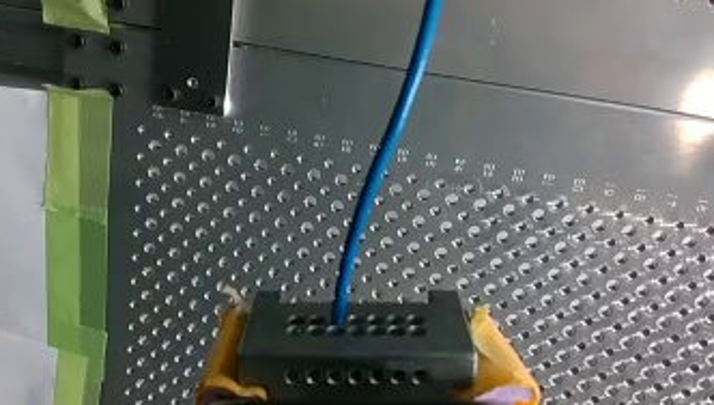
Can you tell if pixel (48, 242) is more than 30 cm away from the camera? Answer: yes
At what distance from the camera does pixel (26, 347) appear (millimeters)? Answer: ~538 mm
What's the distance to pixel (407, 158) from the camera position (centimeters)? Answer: ~45.5 cm
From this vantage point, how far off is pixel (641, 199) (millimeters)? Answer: ~439 mm
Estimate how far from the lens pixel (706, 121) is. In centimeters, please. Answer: ~42.3 cm
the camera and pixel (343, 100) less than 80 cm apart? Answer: yes
